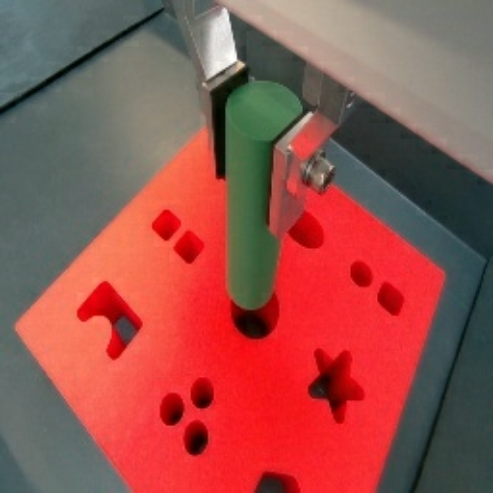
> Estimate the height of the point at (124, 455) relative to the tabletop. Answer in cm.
Around 5.1 cm.
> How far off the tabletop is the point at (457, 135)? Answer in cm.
Around 21.3 cm.
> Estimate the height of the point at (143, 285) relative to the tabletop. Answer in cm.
Around 5.0 cm.
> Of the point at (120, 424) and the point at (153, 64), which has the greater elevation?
The point at (120, 424).
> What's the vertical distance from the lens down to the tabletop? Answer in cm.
Around 25.2 cm.
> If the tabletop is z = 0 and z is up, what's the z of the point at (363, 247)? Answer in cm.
Around 4.9 cm.
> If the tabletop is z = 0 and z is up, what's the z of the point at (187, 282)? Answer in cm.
Around 5.0 cm.
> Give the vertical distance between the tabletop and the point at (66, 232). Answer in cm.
Around 0.0 cm.
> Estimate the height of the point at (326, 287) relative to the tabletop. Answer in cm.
Around 5.0 cm.
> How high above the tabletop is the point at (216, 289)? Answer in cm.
Around 5.0 cm.
